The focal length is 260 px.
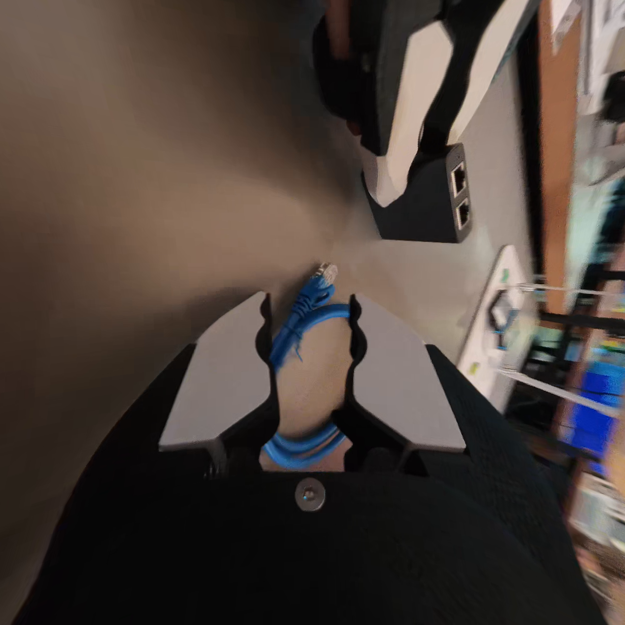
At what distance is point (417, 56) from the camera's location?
0.294ft

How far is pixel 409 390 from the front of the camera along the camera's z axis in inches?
2.99

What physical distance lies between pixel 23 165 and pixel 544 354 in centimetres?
260.8

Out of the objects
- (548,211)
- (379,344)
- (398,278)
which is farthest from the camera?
(548,211)

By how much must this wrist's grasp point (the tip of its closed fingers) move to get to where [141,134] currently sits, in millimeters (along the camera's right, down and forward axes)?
(-64, -59, -45)

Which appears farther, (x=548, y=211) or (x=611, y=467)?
(x=548, y=211)

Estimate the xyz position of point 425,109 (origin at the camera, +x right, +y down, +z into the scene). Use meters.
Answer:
(0.048, -0.087, 0.112)

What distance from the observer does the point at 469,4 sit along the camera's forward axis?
100 mm

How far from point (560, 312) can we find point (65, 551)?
787mm

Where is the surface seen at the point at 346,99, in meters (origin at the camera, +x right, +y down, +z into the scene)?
(0.015, -0.093, 0.115)

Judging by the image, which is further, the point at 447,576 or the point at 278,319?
the point at 278,319

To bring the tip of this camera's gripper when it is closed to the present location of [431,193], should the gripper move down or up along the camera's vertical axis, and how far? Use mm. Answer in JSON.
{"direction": "up", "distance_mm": 59}

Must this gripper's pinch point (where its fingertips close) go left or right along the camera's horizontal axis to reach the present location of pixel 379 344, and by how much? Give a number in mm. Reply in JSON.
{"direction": "right", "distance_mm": 24}

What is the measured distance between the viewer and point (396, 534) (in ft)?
0.147

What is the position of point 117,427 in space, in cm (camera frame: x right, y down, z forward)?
(-4.9, 2.9, 6.5)

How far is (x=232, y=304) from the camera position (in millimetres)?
137

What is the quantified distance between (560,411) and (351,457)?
1627 mm

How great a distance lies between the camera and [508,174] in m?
0.338

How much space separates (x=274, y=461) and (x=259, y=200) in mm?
153

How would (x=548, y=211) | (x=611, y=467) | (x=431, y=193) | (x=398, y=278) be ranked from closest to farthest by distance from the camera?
(x=431, y=193) < (x=398, y=278) < (x=611, y=467) < (x=548, y=211)

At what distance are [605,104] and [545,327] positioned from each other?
9.028ft

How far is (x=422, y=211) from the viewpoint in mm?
160

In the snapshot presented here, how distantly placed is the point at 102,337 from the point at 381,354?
109 mm

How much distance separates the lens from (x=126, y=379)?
113mm

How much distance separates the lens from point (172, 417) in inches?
2.69

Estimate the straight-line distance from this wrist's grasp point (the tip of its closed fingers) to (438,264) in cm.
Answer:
18.3
